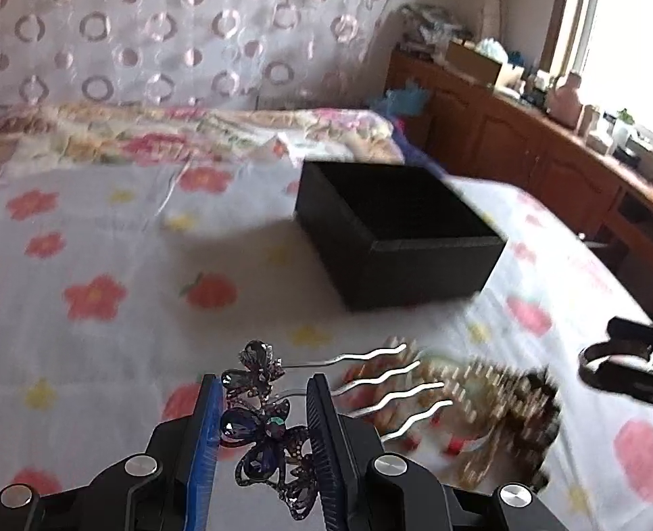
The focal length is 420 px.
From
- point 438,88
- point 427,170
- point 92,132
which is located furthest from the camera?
point 438,88

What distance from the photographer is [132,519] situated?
57 millimetres

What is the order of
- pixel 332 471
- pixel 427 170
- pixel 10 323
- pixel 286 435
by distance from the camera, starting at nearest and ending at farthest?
pixel 332 471 → pixel 286 435 → pixel 10 323 → pixel 427 170

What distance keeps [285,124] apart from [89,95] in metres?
1.119

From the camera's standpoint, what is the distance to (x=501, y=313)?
12.75 inches

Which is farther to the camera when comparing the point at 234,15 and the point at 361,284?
the point at 234,15

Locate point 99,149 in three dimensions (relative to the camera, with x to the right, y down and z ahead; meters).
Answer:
(-0.595, -0.321, 0.962)

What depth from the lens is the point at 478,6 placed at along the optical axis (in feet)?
6.091

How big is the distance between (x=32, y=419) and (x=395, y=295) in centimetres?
23.8

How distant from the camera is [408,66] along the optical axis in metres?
2.064

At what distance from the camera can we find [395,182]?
37.7 centimetres

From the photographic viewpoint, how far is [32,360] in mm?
190

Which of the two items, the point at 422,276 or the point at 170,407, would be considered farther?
the point at 422,276

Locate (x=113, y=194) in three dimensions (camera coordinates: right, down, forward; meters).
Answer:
(-0.193, -0.067, 0.342)

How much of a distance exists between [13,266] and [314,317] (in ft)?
0.742

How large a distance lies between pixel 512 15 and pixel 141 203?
228.5 cm

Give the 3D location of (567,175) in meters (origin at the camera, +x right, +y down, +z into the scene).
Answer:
(0.903, -0.334, 1.332)

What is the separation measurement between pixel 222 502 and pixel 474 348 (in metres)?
0.201

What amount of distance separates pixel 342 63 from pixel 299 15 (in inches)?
13.93

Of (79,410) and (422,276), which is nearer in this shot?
(79,410)

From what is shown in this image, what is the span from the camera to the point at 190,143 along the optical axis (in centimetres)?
109.9

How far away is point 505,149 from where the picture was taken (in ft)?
5.226

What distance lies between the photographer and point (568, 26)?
61.84 inches
